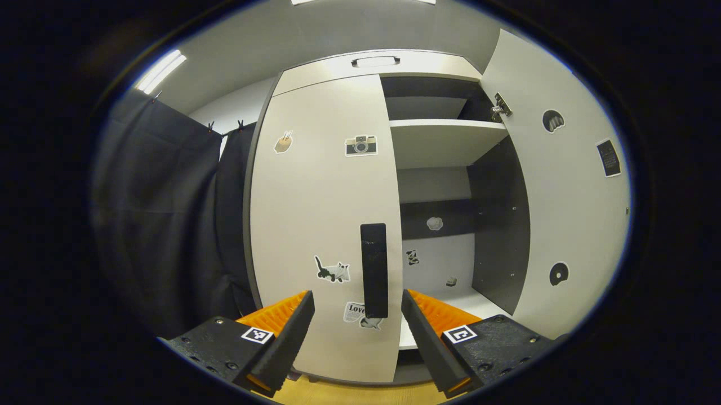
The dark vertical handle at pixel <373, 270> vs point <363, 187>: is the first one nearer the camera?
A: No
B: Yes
B: Yes
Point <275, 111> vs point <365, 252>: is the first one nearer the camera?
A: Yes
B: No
B: No
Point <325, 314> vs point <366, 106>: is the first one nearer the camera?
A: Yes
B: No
A: Yes
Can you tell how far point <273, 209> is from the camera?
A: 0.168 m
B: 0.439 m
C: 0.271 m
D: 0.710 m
C: 0.271 m
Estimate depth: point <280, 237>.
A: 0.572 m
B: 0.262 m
B: 0.262 m
